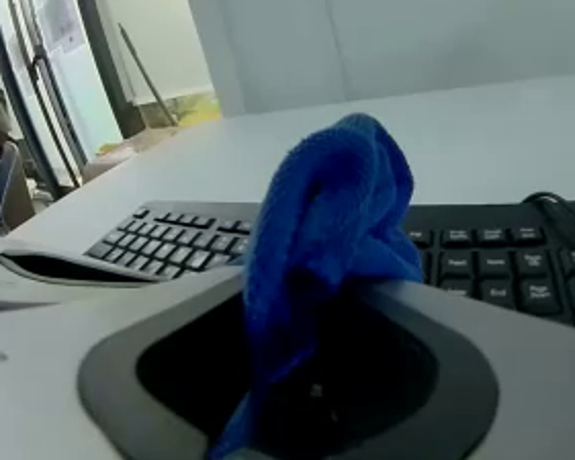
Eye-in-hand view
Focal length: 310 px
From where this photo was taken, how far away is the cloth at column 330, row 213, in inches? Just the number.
3.3
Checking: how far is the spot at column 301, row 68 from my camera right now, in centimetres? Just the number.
66.2
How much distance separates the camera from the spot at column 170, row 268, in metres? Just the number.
0.227
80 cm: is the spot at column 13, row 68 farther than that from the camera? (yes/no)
Yes.
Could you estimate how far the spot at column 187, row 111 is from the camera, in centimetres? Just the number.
133.0
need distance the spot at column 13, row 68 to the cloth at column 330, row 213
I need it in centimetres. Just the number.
309.5
